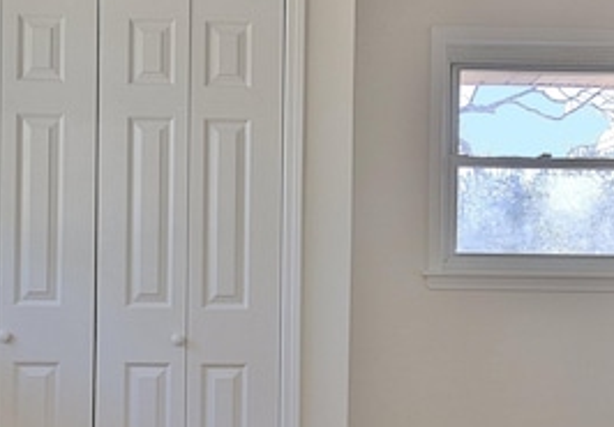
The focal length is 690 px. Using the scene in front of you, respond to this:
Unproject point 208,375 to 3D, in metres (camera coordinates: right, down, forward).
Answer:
(-0.33, 0.54, 2.25)

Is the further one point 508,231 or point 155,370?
point 508,231

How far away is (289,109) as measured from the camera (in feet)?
7.58

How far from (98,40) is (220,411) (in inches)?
50.8

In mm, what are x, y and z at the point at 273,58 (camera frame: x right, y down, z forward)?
(-114, -504, 2324)

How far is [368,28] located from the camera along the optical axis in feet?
10.1

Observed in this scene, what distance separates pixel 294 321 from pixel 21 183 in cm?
100

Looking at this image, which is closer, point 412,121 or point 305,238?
point 305,238

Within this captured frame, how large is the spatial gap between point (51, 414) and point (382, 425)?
4.66 ft

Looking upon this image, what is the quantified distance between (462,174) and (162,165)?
1442 millimetres

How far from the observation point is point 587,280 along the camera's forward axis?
10.0ft

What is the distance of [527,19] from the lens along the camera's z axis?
315 cm

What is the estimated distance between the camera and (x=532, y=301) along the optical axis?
120 inches

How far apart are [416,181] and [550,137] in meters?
0.64

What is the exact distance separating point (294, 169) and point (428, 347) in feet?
3.86

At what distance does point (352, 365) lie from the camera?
298 cm

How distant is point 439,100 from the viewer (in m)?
3.09

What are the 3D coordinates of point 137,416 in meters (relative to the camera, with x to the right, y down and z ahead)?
(-0.56, 0.68, 2.22)

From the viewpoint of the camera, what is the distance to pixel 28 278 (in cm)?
222

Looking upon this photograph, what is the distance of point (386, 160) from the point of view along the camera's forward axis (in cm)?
306

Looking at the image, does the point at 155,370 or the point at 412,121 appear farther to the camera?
the point at 412,121
